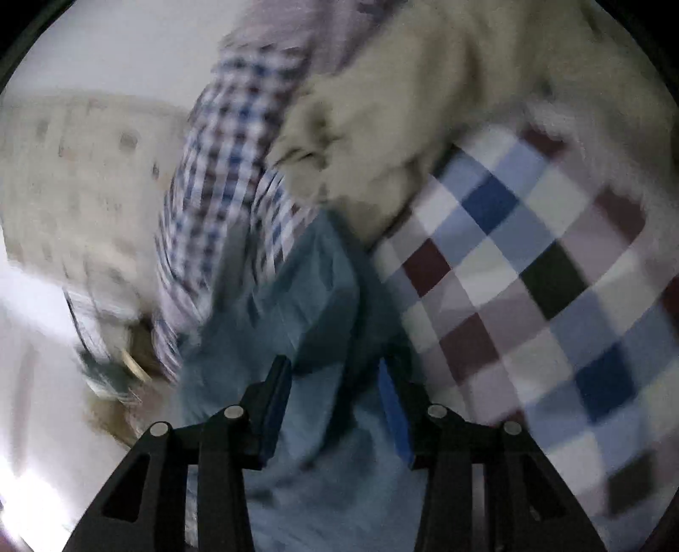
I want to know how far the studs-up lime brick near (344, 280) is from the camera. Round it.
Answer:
I can't find the studs-up lime brick in this picture.
Locate a beige garment with one point.
Answer:
(424, 106)
